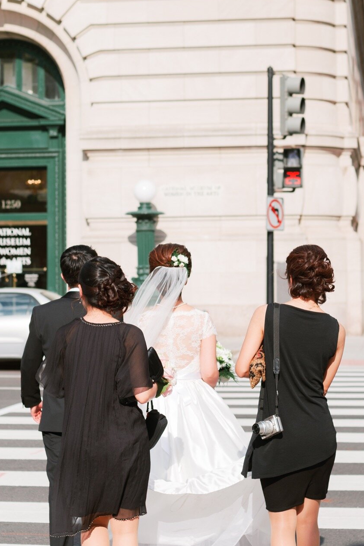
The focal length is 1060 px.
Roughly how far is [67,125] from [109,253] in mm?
3156

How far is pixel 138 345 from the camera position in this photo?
4.96 m

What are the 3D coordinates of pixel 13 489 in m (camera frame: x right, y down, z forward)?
(-1.32, 1.68, 8.53)

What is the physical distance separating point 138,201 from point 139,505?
58.2 ft

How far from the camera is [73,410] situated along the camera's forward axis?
16.4ft

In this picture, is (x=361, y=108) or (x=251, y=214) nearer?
(x=251, y=214)

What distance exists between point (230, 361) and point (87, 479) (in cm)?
157

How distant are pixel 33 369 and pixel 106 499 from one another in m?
1.31

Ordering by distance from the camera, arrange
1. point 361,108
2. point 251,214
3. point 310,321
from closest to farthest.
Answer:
point 310,321
point 251,214
point 361,108

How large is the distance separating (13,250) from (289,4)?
8332mm

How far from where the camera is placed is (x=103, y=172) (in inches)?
901

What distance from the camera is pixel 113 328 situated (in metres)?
4.97

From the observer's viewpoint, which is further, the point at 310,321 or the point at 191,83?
the point at 191,83

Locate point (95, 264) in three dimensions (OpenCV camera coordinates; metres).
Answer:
(-0.40, -0.04, 4.99)

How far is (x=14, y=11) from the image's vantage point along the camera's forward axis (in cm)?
2350

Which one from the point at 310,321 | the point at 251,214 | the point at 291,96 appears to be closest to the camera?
the point at 310,321

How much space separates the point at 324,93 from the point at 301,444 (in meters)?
18.8

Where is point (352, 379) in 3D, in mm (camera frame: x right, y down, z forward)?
(2626, 1636, 16428)

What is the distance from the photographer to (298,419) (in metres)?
5.03

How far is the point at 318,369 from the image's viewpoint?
506 cm

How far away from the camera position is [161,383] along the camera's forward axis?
5263 millimetres

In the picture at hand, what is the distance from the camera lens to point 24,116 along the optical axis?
79.4ft
